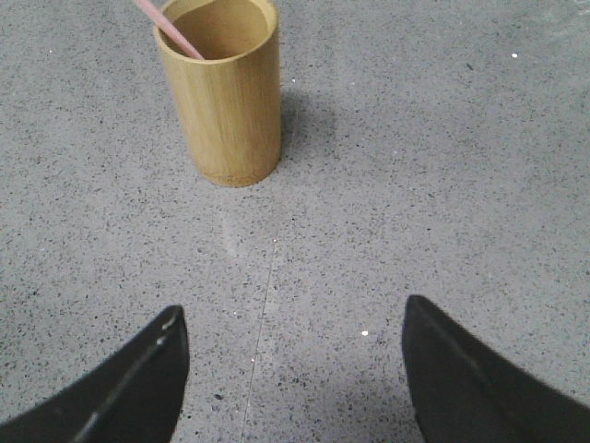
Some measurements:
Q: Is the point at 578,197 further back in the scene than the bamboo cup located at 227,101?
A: yep
